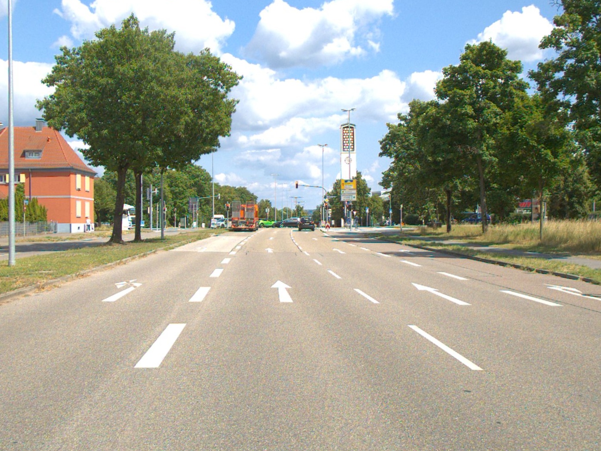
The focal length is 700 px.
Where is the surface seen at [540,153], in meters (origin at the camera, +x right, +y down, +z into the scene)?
(12.95, -3.73, 38.11)

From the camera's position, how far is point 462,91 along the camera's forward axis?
45424 mm

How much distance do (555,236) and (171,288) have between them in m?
25.6

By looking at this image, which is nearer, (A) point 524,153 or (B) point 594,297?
(B) point 594,297

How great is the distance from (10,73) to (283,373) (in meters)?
16.1

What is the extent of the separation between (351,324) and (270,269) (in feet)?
37.8

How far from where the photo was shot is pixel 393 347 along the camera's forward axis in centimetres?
856

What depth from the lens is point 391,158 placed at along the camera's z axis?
61264 millimetres

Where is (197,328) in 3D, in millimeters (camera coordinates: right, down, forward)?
(-1436, 1371, 9675)

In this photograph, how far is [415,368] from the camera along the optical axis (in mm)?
7431

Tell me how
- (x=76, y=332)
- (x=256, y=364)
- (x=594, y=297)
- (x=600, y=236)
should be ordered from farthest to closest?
(x=600, y=236)
(x=594, y=297)
(x=76, y=332)
(x=256, y=364)

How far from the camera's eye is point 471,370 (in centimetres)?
734

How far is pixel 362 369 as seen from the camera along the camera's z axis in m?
7.24

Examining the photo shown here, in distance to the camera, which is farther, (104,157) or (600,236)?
(104,157)

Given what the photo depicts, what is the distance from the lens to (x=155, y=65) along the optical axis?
114ft

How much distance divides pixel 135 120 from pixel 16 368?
31.4 meters

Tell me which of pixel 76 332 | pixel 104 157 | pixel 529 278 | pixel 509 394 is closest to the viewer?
pixel 509 394

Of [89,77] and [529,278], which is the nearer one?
[529,278]

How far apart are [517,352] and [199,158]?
38.2 m

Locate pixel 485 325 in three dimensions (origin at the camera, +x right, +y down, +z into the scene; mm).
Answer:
(2791, 1436, 10643)

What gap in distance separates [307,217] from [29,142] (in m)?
30.7

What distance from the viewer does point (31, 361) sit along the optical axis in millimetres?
7394

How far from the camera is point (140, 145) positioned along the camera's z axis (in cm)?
3397
